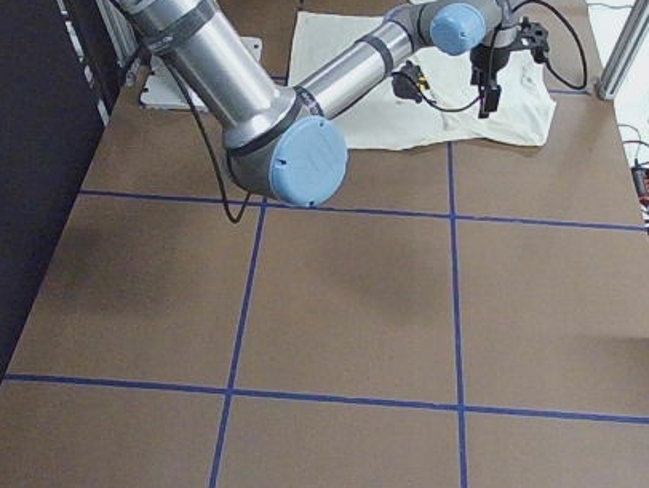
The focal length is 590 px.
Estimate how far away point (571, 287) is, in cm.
114.0
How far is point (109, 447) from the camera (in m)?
0.96
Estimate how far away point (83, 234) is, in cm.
120.2
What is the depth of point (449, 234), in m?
1.21
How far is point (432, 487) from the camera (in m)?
0.93
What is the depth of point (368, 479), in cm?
93.9
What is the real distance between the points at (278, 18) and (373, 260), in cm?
81.4
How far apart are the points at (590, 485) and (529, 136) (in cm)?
74.7
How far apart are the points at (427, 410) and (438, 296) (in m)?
0.22
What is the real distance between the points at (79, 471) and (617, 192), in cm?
115.8
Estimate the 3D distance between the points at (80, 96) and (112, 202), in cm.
27.7
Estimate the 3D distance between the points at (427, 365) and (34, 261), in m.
0.81
